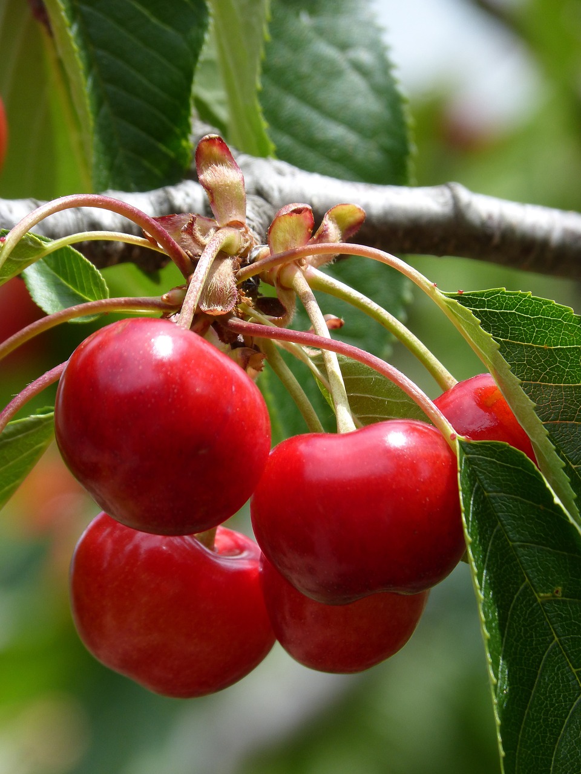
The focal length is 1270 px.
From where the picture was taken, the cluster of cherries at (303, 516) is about 13 centimetres away.
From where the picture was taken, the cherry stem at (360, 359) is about 14 centimetres away.
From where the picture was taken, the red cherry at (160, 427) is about 13 centimetres away.
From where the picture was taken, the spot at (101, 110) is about 21 centimetres away.
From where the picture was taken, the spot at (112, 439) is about 13 centimetres away.
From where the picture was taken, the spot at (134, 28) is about 21 centimetres away.
